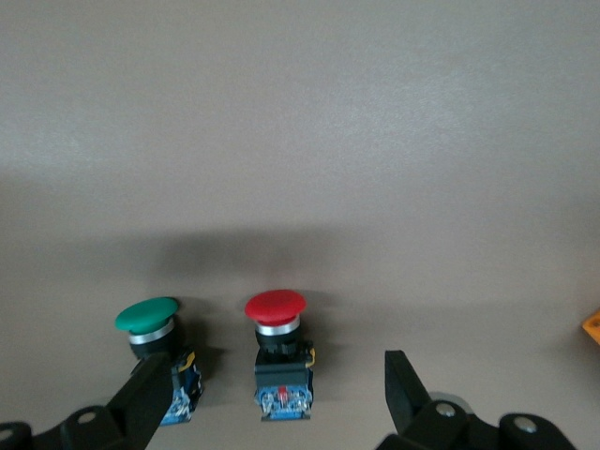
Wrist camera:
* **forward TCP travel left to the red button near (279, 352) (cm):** 5.9
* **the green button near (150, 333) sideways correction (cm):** left by 8.4
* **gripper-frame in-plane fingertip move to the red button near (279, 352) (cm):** left by 0.2; down by 2.6
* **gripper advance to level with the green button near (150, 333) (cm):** 6.4
